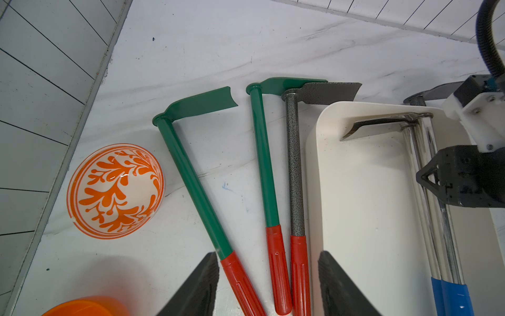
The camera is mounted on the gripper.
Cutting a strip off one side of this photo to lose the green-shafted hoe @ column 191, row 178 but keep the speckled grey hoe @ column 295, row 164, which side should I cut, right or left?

left

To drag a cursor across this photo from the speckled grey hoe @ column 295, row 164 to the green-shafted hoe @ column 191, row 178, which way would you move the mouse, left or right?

left

